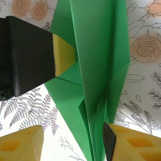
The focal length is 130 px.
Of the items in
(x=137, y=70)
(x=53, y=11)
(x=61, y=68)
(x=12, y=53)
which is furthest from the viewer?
(x=53, y=11)

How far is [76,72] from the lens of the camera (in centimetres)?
13.8

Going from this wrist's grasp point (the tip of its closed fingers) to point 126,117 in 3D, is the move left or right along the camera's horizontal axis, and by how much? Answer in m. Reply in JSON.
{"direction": "right", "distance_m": 0.052}

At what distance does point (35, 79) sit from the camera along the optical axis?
100 millimetres

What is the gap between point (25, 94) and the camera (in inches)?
7.46

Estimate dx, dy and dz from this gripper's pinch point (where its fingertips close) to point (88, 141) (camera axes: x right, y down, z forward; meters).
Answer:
(0.012, 0.027, 0.043)

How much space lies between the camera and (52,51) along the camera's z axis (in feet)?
0.34

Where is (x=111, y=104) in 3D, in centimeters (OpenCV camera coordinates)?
(2.8, 2.2, 12.0)

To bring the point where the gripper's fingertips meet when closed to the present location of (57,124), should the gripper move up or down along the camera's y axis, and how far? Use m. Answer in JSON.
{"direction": "down", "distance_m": 0.021}

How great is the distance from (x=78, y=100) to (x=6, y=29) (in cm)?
9.1

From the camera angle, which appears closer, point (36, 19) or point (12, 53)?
point (12, 53)

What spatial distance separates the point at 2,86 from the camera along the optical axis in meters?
0.10

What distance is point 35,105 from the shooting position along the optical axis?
0.18 metres

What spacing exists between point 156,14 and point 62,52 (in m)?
0.10

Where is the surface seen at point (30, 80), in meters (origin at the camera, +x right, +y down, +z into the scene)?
(-0.039, 0.000, 0.098)

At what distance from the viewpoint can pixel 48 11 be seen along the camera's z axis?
0.17m

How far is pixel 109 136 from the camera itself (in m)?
0.08

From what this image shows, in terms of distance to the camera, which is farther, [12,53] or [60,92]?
[60,92]

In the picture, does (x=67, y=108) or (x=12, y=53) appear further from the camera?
(x=67, y=108)

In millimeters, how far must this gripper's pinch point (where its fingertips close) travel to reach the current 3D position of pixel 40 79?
46

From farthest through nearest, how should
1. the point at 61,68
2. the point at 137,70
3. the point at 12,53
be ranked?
the point at 137,70 > the point at 61,68 > the point at 12,53

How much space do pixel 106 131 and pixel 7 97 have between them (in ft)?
0.25

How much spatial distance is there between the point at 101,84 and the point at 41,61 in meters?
0.06

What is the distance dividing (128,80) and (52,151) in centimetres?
13.3

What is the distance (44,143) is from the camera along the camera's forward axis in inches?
6.95

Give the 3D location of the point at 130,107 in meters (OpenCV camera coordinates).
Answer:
(0.050, 0.027, 0.135)

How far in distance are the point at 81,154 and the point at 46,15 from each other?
0.18 m
